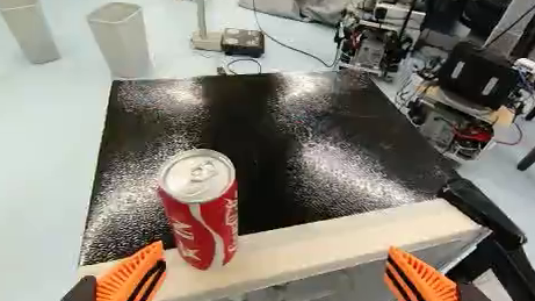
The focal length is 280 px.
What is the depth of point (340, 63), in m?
2.274
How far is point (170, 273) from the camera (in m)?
0.263
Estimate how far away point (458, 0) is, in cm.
235.1
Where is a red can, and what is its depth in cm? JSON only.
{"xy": [201, 220], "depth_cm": 21.0}
